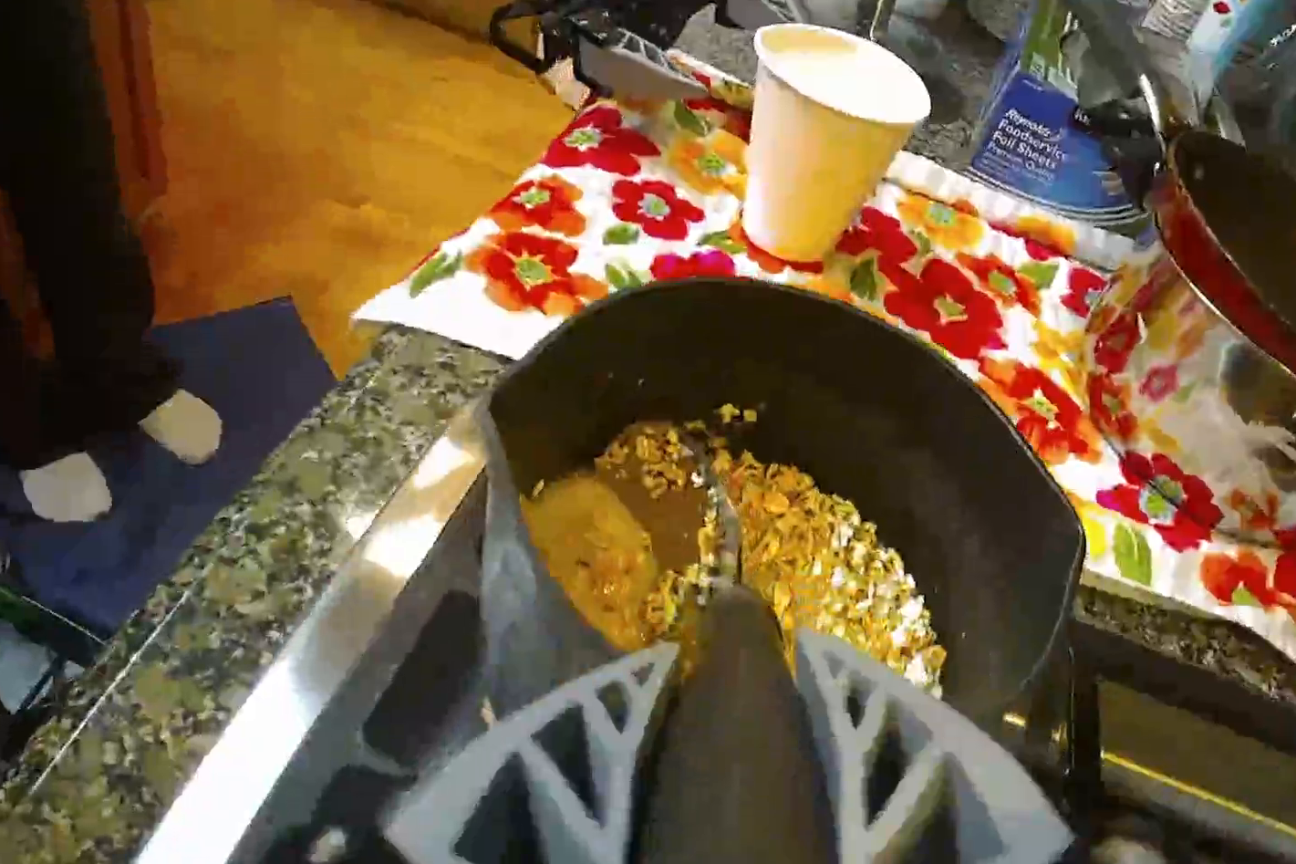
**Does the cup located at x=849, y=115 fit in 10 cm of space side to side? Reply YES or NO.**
YES

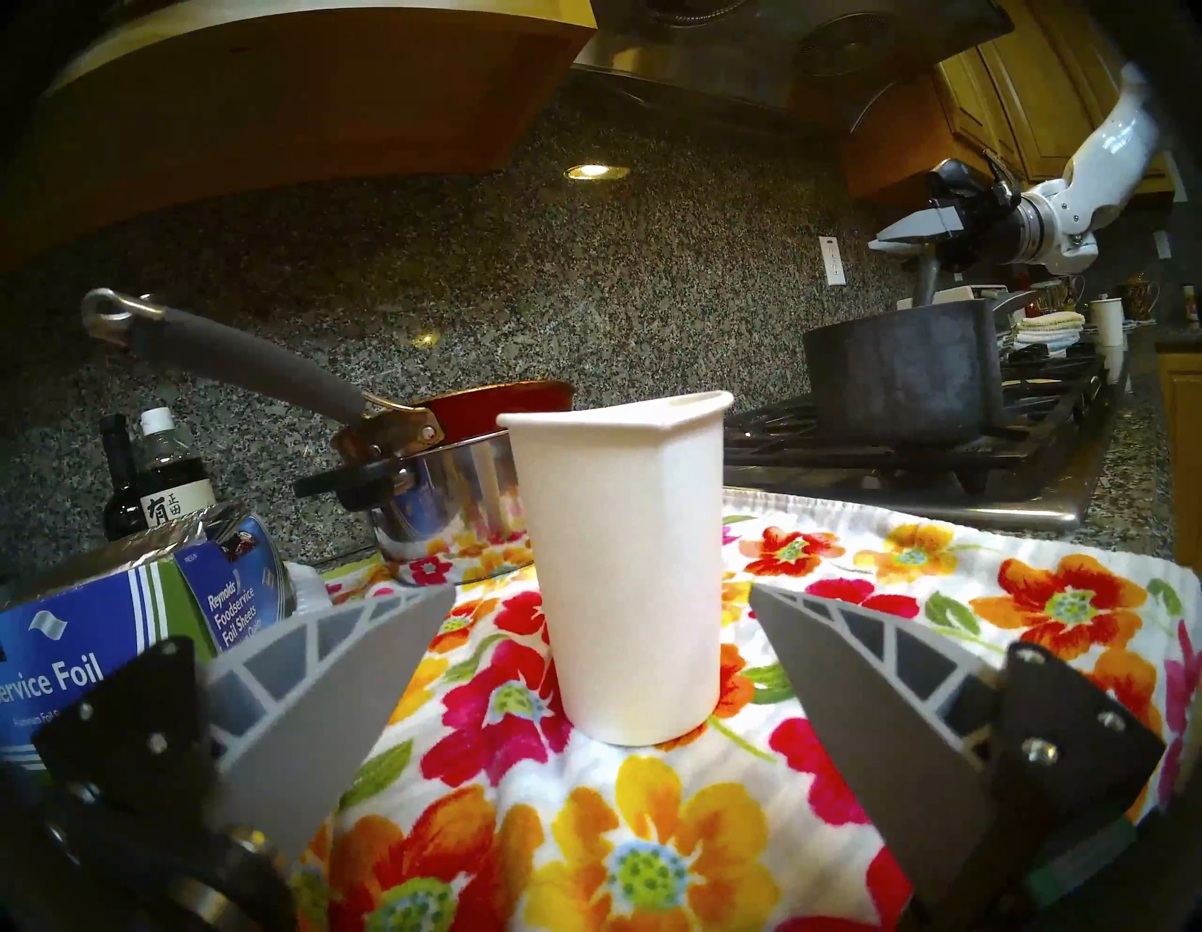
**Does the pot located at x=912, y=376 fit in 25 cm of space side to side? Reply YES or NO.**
YES

